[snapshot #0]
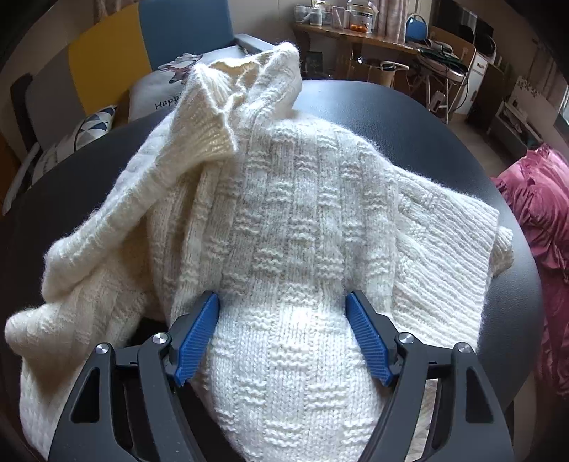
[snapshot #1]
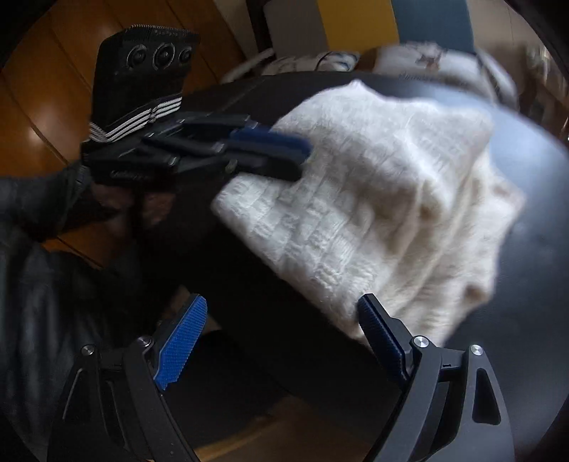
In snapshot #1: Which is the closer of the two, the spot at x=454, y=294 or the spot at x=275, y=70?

spot at x=454, y=294

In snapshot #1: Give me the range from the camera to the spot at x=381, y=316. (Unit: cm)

8.8

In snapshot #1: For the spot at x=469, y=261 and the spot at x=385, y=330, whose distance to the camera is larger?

spot at x=469, y=261

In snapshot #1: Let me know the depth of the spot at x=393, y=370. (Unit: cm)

6.5

